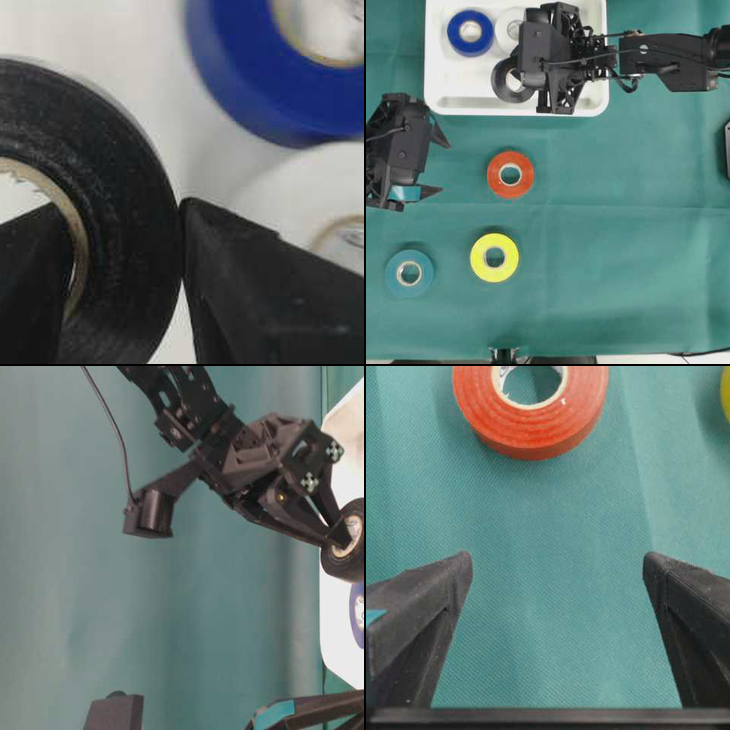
Question: Depth estimate for the white roll located at (303,217), please.
Answer: 234 millimeters

Question: How far from the camera would you say the blue roll located at (236,64) is?
Answer: 236 millimeters

Question: Camera distance of the spot at (12,269)?
Answer: 113 millimeters

Question: Is the spot at (240,286) further away from the camera than the spot at (299,33)? (yes/no)
Answer: No

Question: what is distance of the spot at (214,150) to the camera
Answer: 251 millimeters

Question: From where this photo was taken, how far away is the spot at (217,116)?
Answer: 254 millimeters

Question: distance from camera to the spot at (25,75)?
Answer: 140 millimeters

